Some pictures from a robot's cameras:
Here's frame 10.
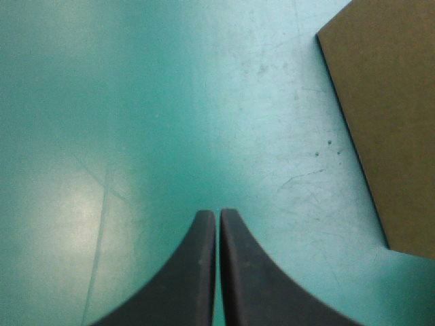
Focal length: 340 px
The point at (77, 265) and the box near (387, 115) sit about 9.7in from each other.
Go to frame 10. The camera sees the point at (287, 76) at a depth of 10.5in.
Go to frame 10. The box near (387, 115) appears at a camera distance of 8.4in.
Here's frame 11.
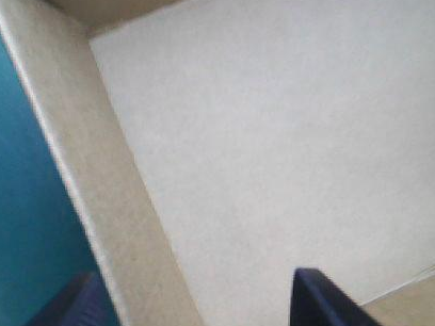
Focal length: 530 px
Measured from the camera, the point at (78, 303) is 3.8in away.
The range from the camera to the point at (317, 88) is 10.5in.
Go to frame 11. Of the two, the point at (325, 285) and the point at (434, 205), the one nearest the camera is the point at (325, 285).
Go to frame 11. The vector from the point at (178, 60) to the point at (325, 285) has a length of 6.7in.
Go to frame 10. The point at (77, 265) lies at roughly 10.3in from the camera.
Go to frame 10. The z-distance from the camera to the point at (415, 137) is 7.7in.
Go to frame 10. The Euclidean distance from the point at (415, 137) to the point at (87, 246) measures 9.4in.
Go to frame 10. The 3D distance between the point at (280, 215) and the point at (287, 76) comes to 4.3in.
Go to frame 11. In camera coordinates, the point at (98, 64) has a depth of 9.7in.
